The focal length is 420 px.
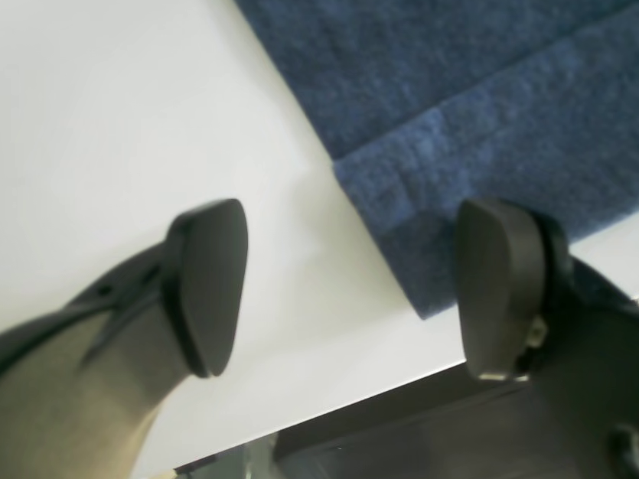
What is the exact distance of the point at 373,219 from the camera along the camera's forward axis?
0.382 feet

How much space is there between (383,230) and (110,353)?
2.87 inches

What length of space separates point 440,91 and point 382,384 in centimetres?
9.7

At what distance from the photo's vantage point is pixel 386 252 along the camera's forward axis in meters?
0.118

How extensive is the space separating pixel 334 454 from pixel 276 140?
1.787 ft

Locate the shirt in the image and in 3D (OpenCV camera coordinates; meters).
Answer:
(552, 87), at (0.058, -0.038, 0.099)

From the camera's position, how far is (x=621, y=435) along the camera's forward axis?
61 millimetres

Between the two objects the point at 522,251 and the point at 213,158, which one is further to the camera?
the point at 213,158

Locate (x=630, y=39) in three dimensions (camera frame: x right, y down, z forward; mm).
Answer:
(75, -48, 93)

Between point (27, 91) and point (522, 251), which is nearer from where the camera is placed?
point (522, 251)

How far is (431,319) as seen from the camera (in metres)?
0.130

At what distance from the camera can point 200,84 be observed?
0.116 meters

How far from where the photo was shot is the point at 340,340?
139 mm

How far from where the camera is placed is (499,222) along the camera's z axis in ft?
0.247

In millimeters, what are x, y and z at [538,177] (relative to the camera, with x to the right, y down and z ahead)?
(59, -17, 107)

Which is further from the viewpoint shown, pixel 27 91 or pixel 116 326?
pixel 27 91

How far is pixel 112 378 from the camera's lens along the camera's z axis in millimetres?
72

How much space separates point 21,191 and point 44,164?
1.4cm
